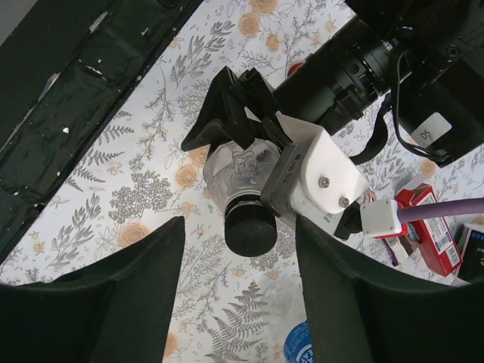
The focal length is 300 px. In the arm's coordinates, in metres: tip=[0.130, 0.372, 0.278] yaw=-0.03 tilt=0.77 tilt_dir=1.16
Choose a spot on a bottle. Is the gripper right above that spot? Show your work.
Bottle: at (286, 321)
Spot straight below the gripper: (230, 215)
Error right in the picture ≈ 0.174 m
Error up in the picture ≈ -0.267 m
Picture right, in the arm's axes = (cos(yaw), sin(yaw)) = (cos(-0.03), sin(-0.03)) = (1.000, -0.030)
Picture up, in the arm's axes = (-sin(yaw), cos(yaw)) = (0.030, 1.000)
Move = error right × picture right + error up × picture up = 0.174 × (1.000, -0.030) + (-0.267) × (0.030, 1.000) = (0.166, -0.272) m
Goal = tip + move = (0.130, 0.372) + (0.166, -0.272) = (0.296, 0.100) m
Length of the move = √(0.166² + (-0.272)²) = 0.319 m
Lined up (within 0.02 m)? 0.319 ≥ 0.02, so no
